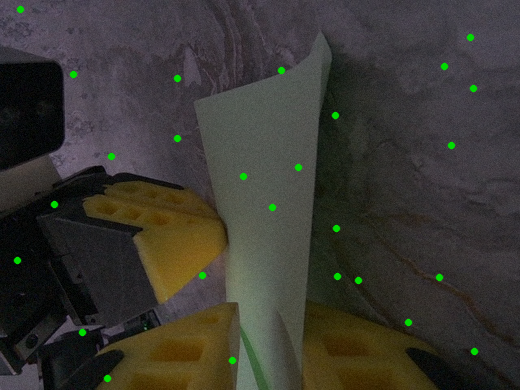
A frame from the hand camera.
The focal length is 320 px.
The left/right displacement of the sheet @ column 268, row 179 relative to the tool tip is 0.001 m right.
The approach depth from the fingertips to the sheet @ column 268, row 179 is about 0.017 m.
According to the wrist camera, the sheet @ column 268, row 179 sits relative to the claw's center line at 0.037 m up.
